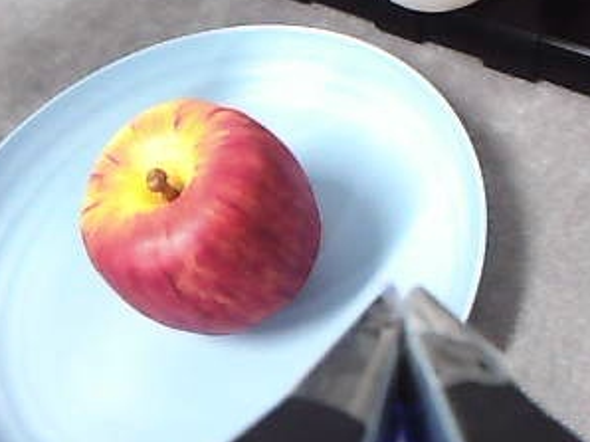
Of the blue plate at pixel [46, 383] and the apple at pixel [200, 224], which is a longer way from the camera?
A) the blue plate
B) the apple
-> A) the blue plate
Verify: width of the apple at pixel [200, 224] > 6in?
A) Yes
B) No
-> B) No
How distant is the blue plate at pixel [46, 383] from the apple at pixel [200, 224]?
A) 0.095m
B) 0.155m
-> A) 0.095m
